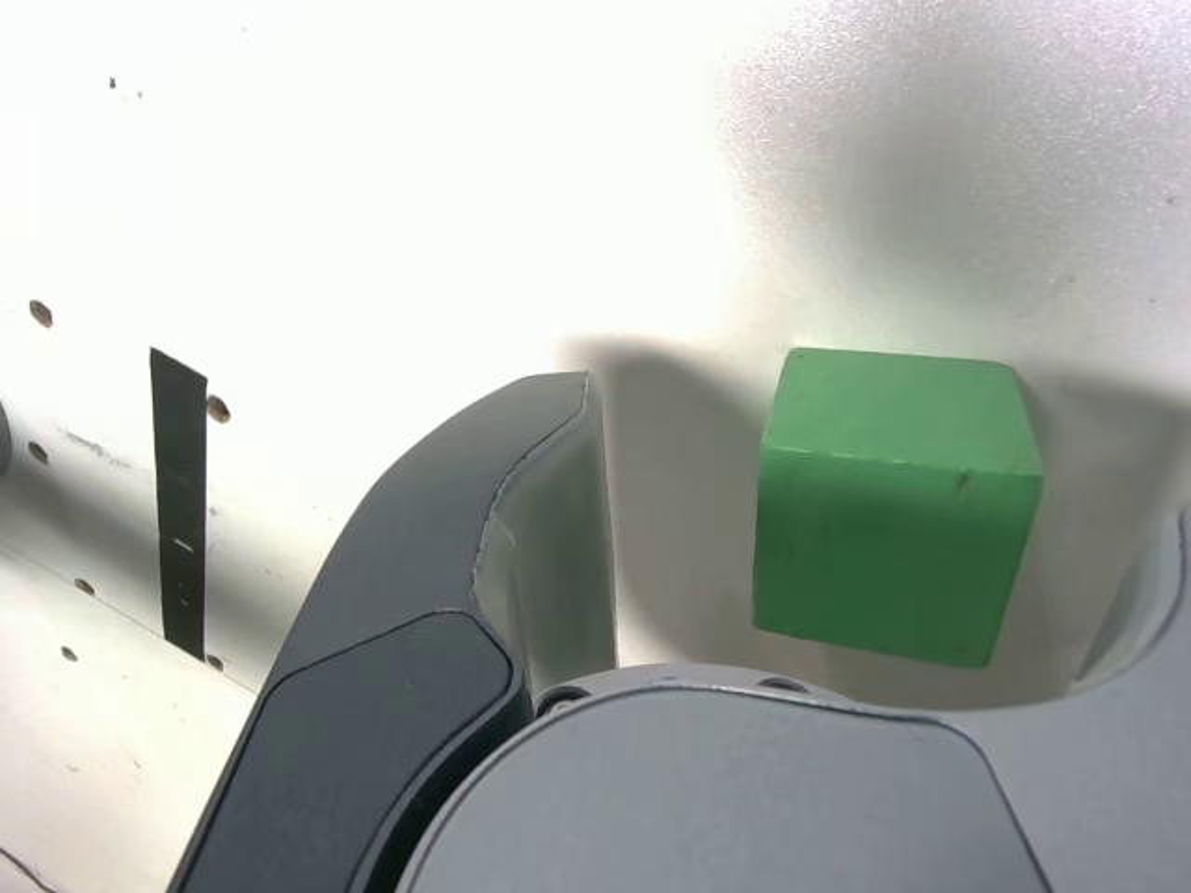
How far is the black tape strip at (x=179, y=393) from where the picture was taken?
216 mm
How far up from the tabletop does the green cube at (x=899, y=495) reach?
40 mm
